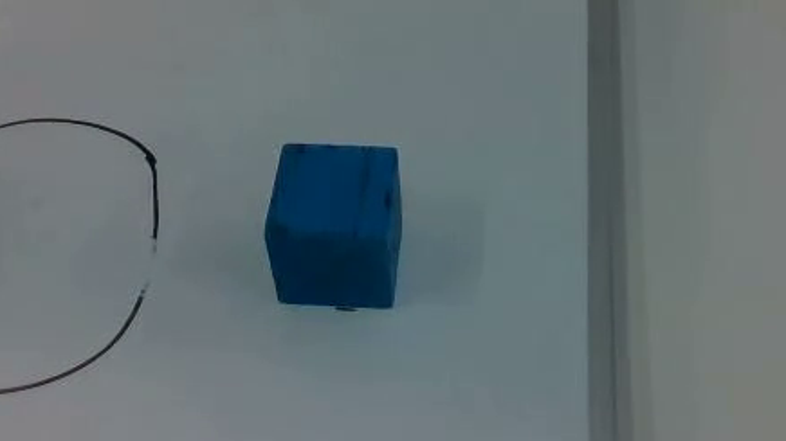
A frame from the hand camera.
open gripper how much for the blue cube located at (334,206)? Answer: ~5.6 centimetres
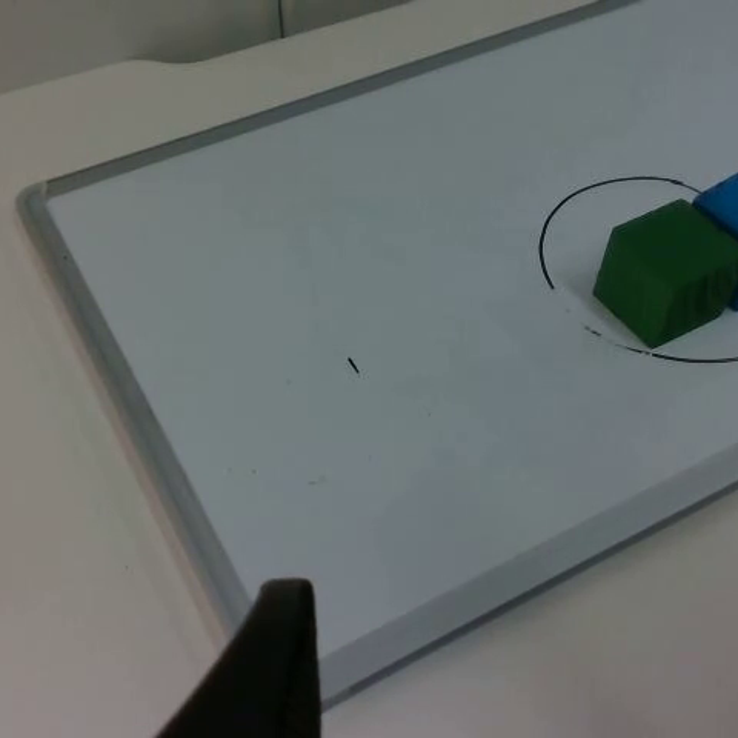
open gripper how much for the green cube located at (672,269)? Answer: ~7.3 centimetres
